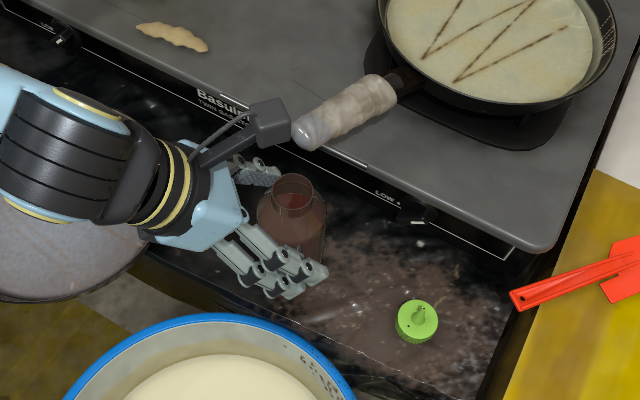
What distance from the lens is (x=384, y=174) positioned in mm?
589

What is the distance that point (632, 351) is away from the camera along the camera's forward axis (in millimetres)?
554

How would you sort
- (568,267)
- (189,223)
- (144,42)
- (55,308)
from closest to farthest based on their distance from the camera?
1. (189,223)
2. (568,267)
3. (144,42)
4. (55,308)

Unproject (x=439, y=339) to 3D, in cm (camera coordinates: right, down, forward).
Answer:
(12.1, 14.2, 61.7)

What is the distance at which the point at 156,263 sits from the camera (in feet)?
2.146

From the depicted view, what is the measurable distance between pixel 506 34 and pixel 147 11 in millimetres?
391

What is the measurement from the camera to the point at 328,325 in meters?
0.616

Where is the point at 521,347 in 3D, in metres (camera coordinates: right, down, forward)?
(0.184, 0.135, 0.556)

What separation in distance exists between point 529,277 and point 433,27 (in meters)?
0.299

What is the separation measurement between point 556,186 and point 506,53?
14.6 centimetres

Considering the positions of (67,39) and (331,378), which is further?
(67,39)

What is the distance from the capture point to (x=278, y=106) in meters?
0.411

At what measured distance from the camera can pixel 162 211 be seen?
407 mm

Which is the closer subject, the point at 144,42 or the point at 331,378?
the point at 331,378

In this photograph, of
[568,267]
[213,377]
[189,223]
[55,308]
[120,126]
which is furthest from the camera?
[55,308]

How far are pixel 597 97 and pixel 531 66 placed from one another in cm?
9.3

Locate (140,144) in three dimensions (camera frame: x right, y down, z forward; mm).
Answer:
(-116, -36, 392)

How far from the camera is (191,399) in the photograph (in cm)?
68.2

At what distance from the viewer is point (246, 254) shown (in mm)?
486

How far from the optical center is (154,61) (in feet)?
2.115

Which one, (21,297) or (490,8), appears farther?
(490,8)

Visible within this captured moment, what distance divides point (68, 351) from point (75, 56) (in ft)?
1.836

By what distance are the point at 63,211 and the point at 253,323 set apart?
0.316 m
